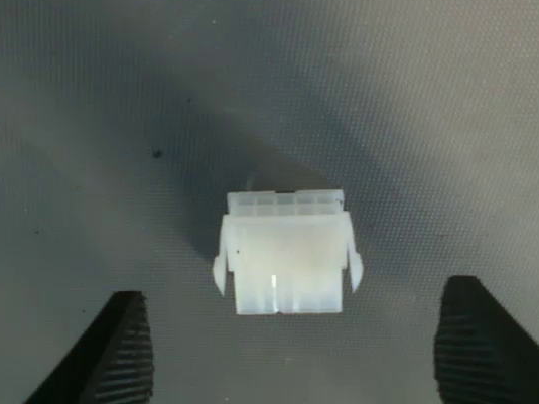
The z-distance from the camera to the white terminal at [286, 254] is 0.116 m.
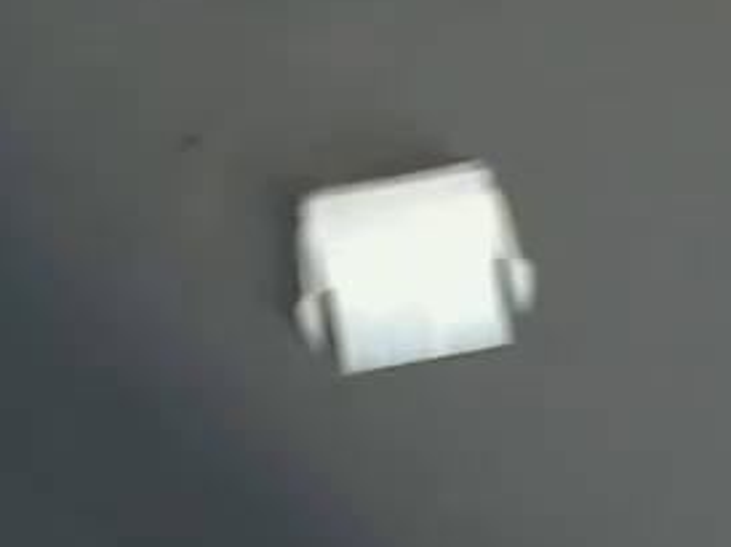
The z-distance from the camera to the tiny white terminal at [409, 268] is 0.212 m.
